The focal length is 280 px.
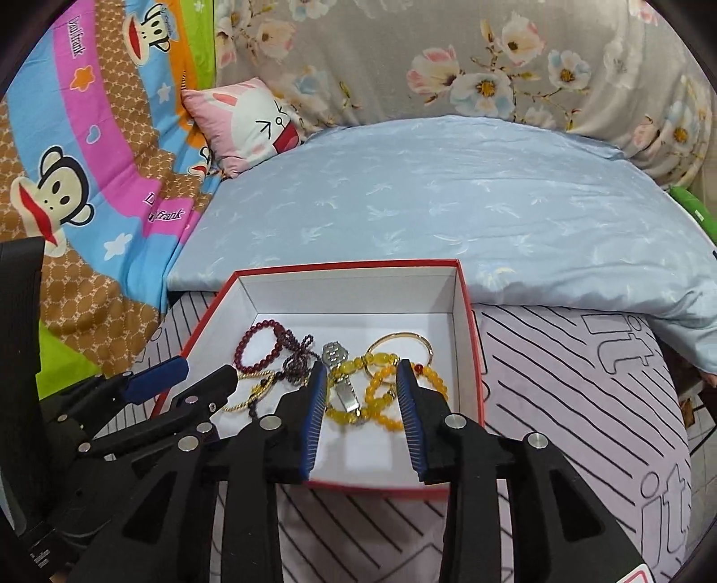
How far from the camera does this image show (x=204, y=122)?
1.971ft

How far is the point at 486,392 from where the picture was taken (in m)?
0.20

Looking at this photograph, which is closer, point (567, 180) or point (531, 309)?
point (531, 309)

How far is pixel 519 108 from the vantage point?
2.146 feet

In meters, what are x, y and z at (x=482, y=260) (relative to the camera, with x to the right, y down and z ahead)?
(0.125, -0.042, 0.264)

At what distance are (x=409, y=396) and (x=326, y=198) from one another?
0.41 m

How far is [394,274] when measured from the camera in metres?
0.25

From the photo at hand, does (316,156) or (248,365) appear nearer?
(248,365)

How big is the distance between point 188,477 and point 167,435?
4.9 centimetres

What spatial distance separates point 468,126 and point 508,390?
828 mm

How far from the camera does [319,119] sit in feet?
2.82

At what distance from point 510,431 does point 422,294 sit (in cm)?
14.6

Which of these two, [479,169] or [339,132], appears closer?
[479,169]

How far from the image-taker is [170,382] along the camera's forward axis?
0.15 meters

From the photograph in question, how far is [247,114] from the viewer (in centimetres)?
65.1

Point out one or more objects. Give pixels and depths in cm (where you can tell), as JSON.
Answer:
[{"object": "dark red bead bracelet", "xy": [260, 348]}, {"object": "gold bangle", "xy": [399, 339]}, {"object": "silver watch", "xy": [347, 398], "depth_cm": 21.3}, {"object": "striped sheet", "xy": [583, 381], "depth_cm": 17.9}, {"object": "orange bead bracelet", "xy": [371, 398]}]

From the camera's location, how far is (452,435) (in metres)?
0.07

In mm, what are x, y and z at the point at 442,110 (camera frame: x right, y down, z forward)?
(281, -653, 753)
